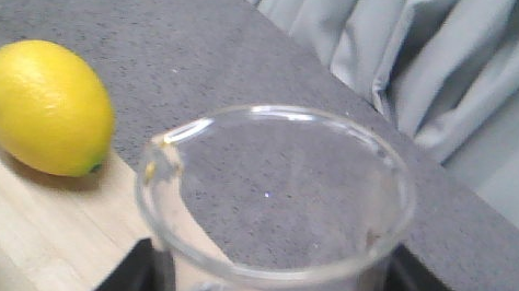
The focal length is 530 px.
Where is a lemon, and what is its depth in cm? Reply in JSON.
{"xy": [45, 105], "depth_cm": 28.4}
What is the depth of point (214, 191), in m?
0.120
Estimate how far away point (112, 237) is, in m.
0.310
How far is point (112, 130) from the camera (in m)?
0.315
